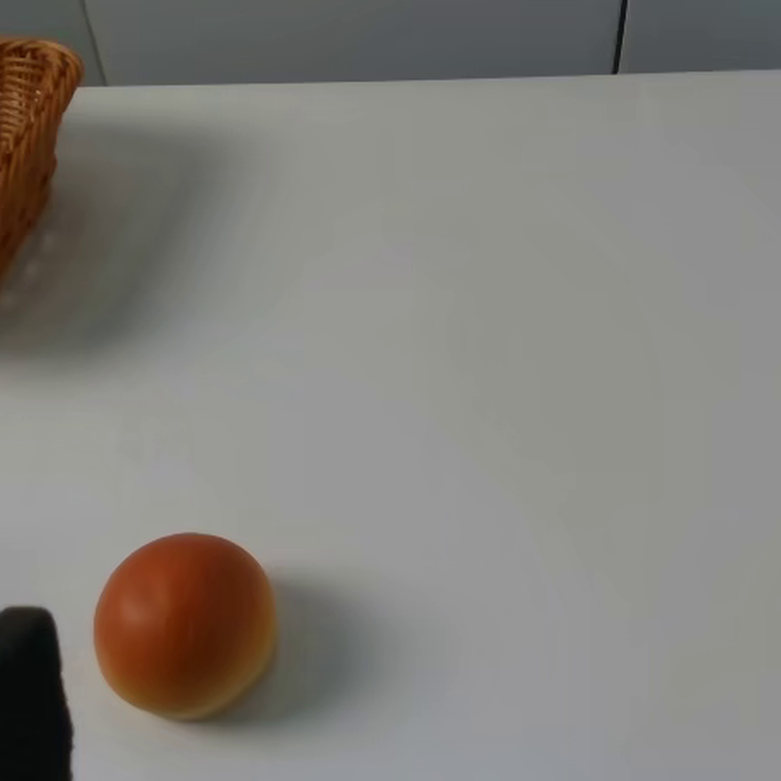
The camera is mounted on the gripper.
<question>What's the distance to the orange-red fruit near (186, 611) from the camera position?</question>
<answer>It's roughly 353 mm from the lens.</answer>
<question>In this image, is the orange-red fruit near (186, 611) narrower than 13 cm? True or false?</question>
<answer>True</answer>
